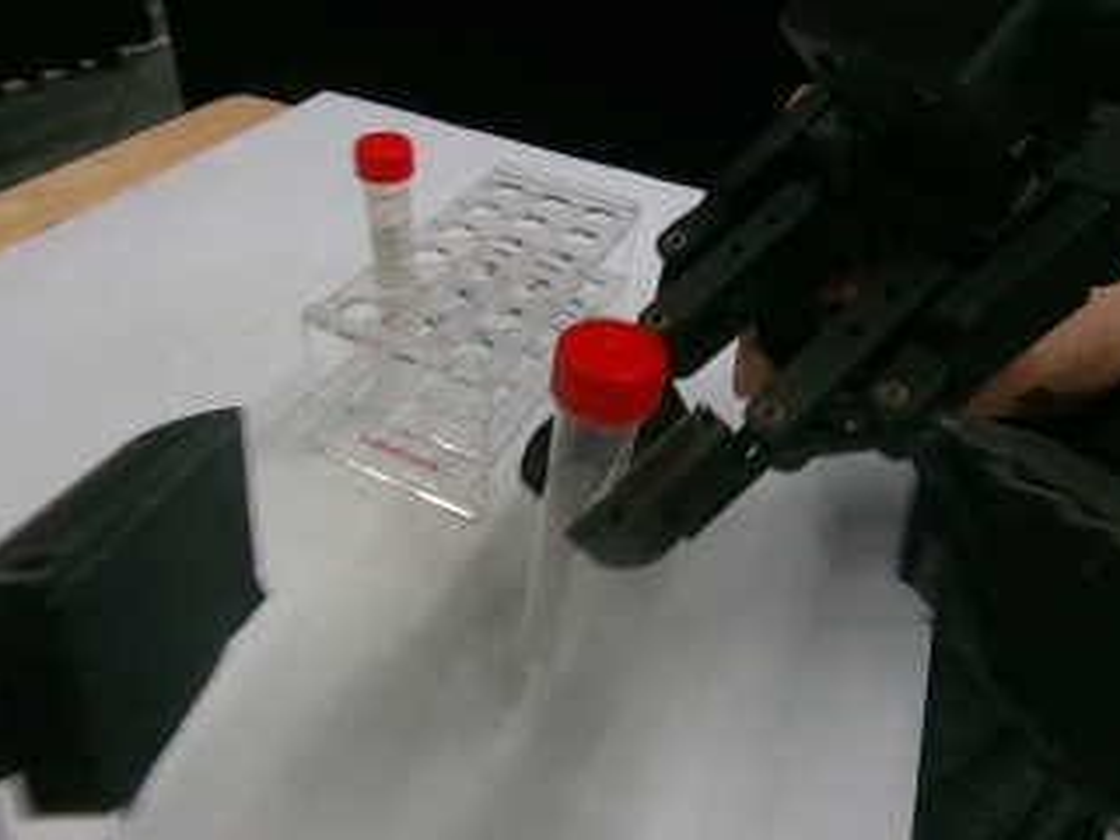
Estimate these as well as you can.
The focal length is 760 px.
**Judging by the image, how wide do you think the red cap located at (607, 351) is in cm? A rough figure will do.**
About 2 centimetres.

